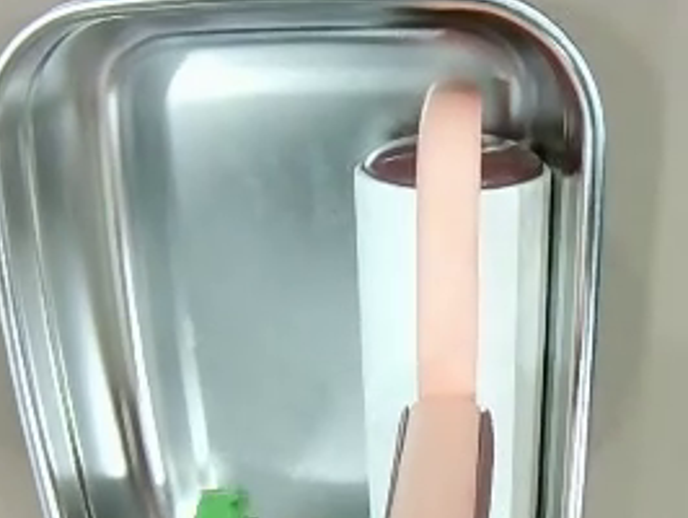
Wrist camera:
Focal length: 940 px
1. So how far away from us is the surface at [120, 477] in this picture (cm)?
25.4
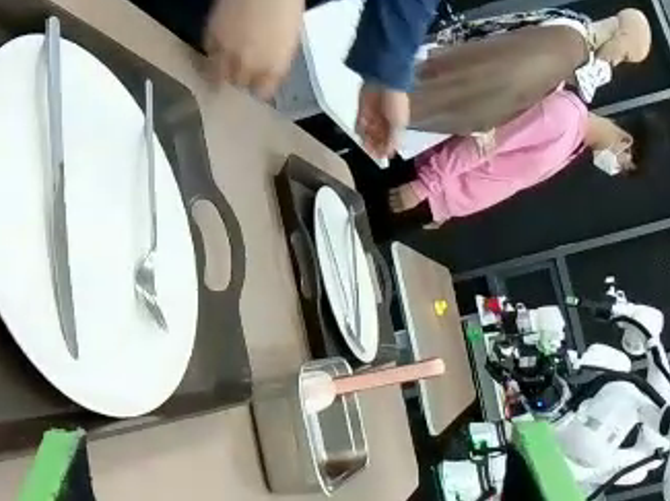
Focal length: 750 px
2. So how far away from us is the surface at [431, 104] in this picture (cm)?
215.8
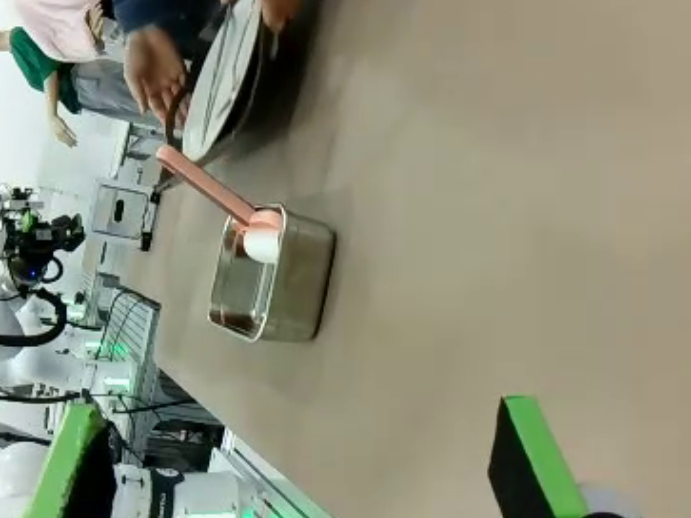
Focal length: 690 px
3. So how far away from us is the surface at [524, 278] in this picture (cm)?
39.4
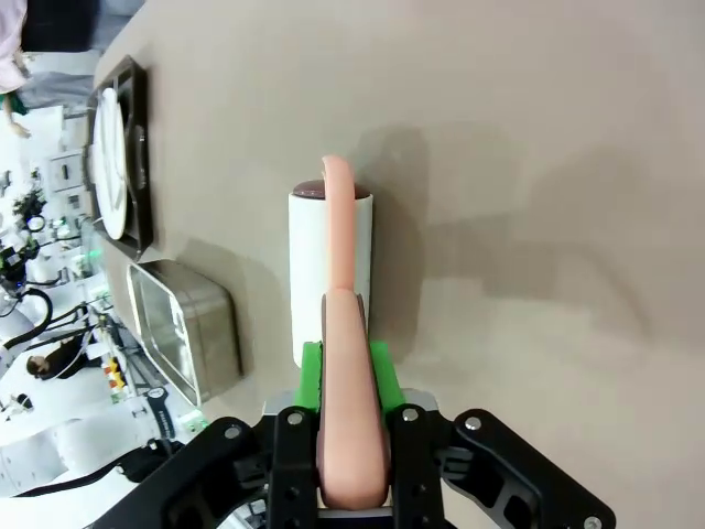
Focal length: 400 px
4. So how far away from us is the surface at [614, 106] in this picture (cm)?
12.4
